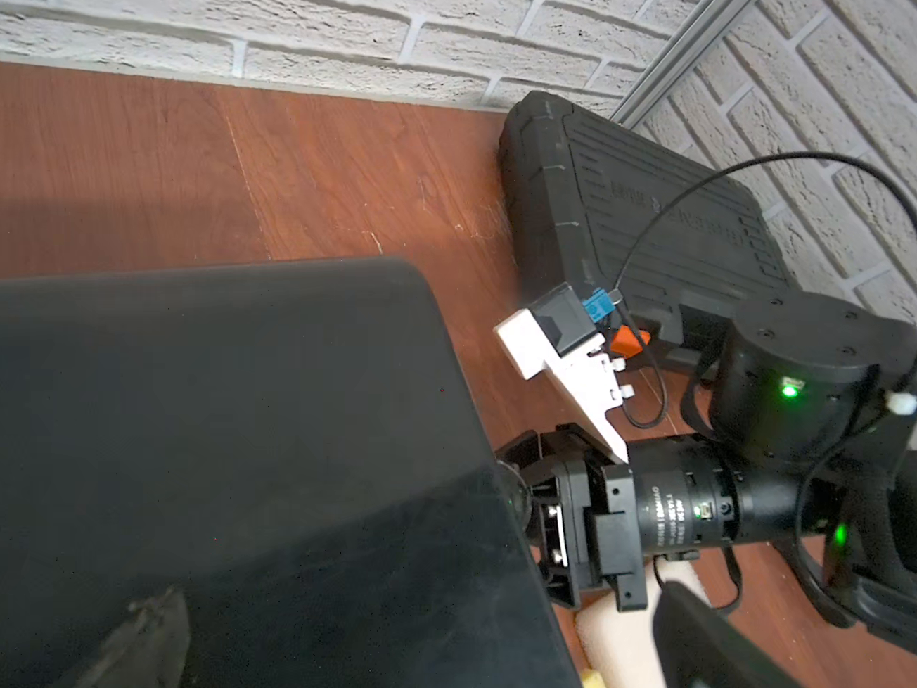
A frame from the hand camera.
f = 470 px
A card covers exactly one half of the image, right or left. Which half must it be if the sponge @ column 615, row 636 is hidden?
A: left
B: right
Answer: B
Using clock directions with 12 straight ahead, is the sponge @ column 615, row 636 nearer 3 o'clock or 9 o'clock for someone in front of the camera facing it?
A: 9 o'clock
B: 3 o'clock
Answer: A
